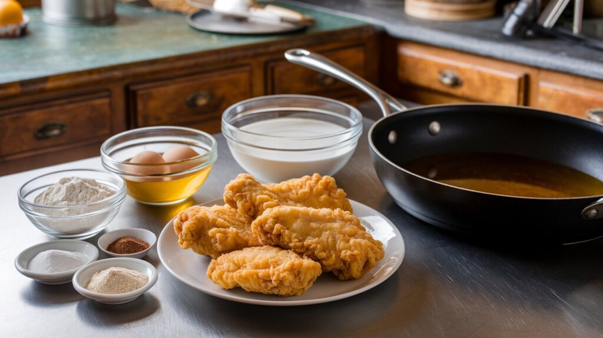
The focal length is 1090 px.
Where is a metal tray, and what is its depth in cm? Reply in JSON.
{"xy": [237, 24], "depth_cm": 229.9}
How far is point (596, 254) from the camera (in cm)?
115.0
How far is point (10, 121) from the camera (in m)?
1.851
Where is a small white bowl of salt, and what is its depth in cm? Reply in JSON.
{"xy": [115, 279], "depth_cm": 106.0}
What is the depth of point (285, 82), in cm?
225.8
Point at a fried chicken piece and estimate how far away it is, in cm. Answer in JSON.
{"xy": [321, 238], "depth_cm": 106.6}
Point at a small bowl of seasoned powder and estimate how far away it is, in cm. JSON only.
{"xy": [72, 201], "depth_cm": 117.4}
